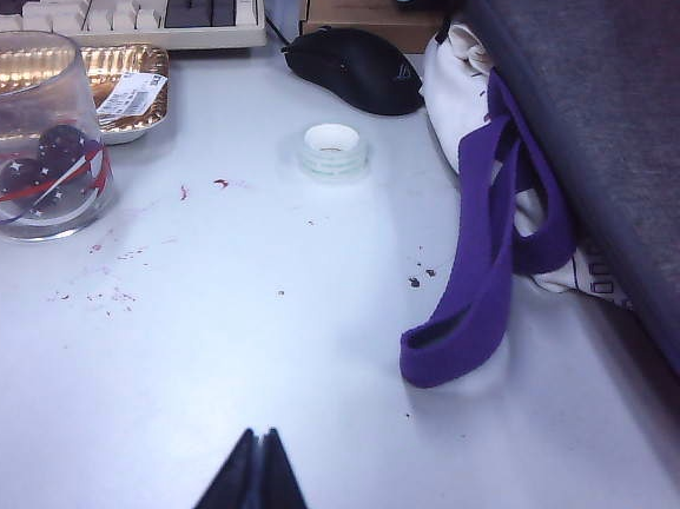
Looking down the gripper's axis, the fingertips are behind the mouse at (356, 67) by 34.9 centimetres.
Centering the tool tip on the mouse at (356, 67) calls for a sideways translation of 3.7 centimetres right.
